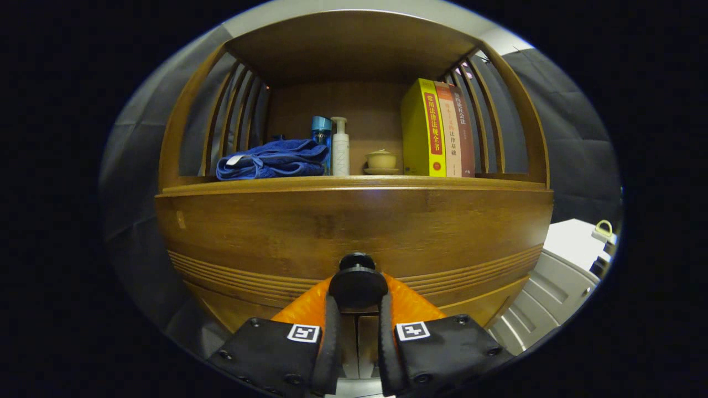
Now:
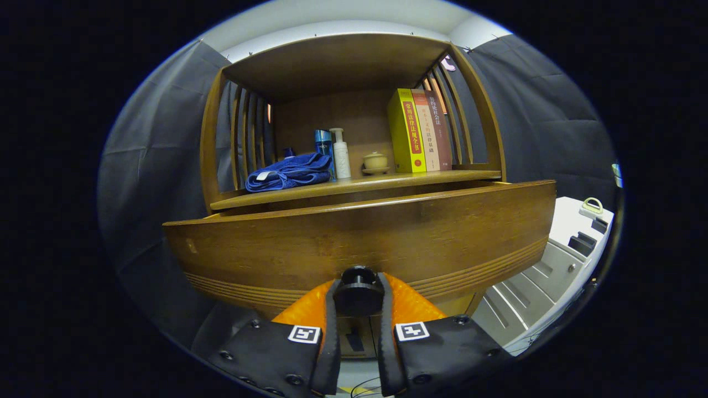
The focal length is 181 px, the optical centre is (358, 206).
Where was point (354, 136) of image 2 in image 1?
[359, 131]
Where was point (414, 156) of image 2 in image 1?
[432, 157]
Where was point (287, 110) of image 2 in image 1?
[287, 95]
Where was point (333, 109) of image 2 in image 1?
[339, 99]
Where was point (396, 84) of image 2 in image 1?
[416, 76]
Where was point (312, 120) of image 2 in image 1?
[313, 108]
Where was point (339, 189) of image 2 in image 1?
[333, 183]
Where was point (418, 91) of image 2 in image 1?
[442, 84]
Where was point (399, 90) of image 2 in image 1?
[420, 81]
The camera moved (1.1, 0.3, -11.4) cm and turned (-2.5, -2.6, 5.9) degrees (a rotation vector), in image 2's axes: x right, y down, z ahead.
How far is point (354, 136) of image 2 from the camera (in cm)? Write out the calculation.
Same point in image 1: (359, 131)
Lens distortion: too large to triangulate
Depth by eye ≈ 60.4 cm
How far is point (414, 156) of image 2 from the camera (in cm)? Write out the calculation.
Same point in image 1: (432, 157)
Lens distortion: too large to triangulate
Depth by eye ≈ 43.9 cm
